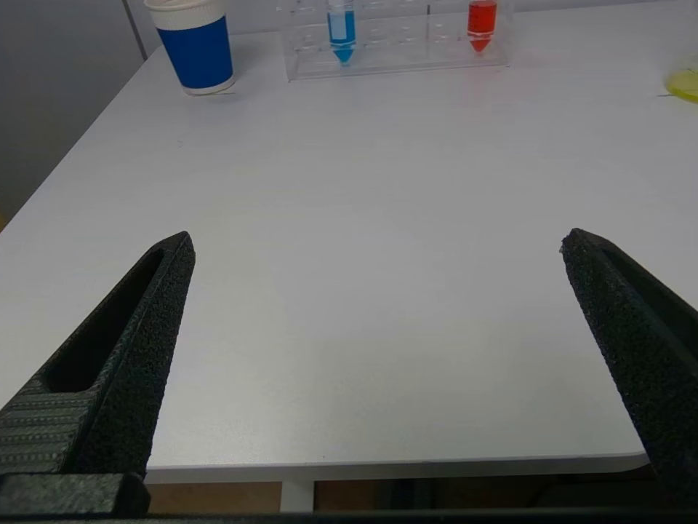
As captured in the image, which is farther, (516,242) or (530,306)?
(516,242)

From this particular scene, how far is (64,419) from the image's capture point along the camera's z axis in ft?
0.227

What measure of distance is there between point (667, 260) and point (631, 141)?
143 mm

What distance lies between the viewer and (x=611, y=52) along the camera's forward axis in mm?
508

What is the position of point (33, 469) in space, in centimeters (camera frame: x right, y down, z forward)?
(-4.2, 2.8, 6.2)

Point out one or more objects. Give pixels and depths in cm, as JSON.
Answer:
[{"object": "red tube", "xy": [482, 21], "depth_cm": 47.9}, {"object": "blue tube", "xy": [342, 28], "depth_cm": 48.7}]

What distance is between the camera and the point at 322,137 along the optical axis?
0.433 m

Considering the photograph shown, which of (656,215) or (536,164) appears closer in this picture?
(656,215)

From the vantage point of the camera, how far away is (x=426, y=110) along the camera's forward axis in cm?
45.1

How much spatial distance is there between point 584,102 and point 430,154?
0.168 metres

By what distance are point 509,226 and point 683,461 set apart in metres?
0.263

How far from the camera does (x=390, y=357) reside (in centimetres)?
25.9

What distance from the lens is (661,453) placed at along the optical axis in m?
0.083

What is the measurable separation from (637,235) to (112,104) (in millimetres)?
530

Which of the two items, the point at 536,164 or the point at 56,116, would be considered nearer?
the point at 536,164

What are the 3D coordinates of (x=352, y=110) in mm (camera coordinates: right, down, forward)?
(4, -150, 463)

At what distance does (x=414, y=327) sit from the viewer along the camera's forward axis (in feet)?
0.893

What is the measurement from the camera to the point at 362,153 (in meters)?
0.407
